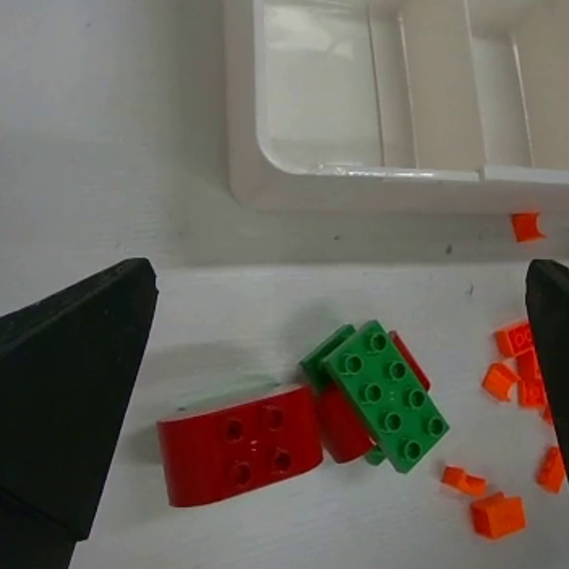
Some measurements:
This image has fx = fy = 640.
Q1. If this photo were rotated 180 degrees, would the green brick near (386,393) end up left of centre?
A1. yes

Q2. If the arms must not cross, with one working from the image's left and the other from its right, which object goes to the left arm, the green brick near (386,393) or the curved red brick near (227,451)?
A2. the curved red brick

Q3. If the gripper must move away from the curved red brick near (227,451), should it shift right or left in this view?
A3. right

